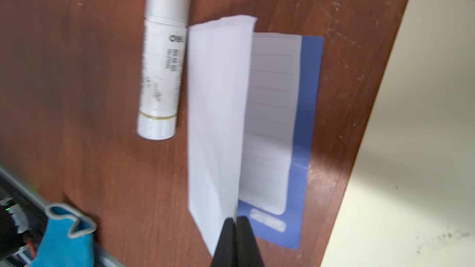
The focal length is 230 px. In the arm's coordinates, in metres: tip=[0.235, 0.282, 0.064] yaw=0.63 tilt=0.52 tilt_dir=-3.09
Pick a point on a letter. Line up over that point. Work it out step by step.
Letter: at (272, 127)
Going straight down, the gripper lands at: (271, 169)
Gap right in the image ≈ 0.000 m
Gap up in the image ≈ 0.026 m
Image right, in the arm's axes = (cos(yaw), sin(yaw)) = (cos(0.63), sin(0.63)) = (0.808, 0.589)
Image up, in the arm's axes = (-sin(yaw), cos(yaw)) = (-0.589, 0.808)
Move = gap right × image right + gap up × image up = 0.000 × (0.808, 0.589) + 0.026 × (-0.589, 0.808) = (-0.015, 0.021) m
New position = tip + move = (0.235, 0.282) + (-0.015, 0.021) = (0.220, 0.303) m
Length of the move = √((-0.015)² + 0.021²) = 0.026 m
Lined up already (within 0.02 m)? 0.026 ≥ 0.02, so no
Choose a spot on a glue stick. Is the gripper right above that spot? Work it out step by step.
Glue stick: at (163, 57)
Going straight down, the gripper lands at: (271, 169)
Gap right in the image ≈ -0.064 m
Gap up in the image ≈ 0.065 m
Image right, in the arm's axes = (cos(yaw), sin(yaw)) = (cos(0.63), sin(0.63)) = (0.808, 0.589)
Image up, in the arm's axes = (-sin(yaw), cos(yaw)) = (-0.589, 0.808)
Move = gap right × image right + gap up × image up = -0.064 × (0.808, 0.589) + 0.065 × (-0.589, 0.808) = (-0.090, 0.015) m
New position = tip + move = (0.235, 0.282) + (-0.090, 0.015) = (0.145, 0.297) m
Length of the move = √((-0.090)² + 0.015²) = 0.091 m
Lined up (within 0.02 m)? 0.091 ≥ 0.02, so no
